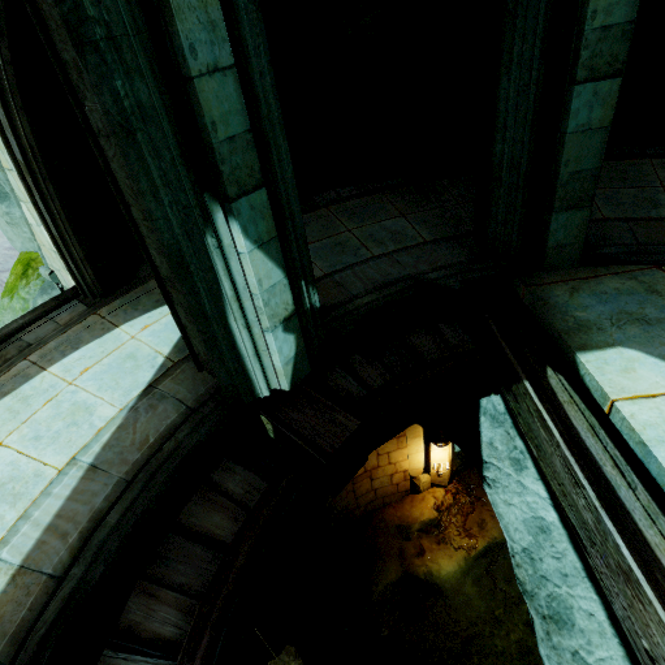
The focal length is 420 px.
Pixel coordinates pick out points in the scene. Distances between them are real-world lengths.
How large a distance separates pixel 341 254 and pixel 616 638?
4.66 meters

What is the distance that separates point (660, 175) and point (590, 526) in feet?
17.7

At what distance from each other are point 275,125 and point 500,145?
2414 millimetres

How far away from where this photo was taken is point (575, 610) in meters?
4.10

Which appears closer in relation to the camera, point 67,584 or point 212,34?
point 212,34

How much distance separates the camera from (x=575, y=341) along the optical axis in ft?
13.2

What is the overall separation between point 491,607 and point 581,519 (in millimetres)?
10799

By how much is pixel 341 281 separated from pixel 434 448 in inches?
302

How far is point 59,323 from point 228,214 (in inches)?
159

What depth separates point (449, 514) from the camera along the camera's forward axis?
12.6 metres

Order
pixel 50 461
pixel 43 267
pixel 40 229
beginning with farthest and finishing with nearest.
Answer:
pixel 43 267
pixel 40 229
pixel 50 461

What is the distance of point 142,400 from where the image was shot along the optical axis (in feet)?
13.5

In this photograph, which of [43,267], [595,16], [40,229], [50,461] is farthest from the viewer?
[43,267]

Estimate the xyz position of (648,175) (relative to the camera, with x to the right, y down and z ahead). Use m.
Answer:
(4.50, -2.29, 6.18)

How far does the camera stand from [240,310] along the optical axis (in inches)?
132

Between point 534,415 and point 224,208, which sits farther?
point 534,415

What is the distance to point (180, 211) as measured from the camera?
273 cm

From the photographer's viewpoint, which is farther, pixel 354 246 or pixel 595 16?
pixel 354 246

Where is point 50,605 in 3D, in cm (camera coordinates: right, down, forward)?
(-185, 177, 271)

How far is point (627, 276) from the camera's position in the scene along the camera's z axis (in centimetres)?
463

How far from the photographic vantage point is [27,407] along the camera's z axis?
14.0 ft

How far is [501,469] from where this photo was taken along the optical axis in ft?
17.0

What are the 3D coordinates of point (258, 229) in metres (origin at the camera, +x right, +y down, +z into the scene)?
(-0.57, -0.78, 3.05)
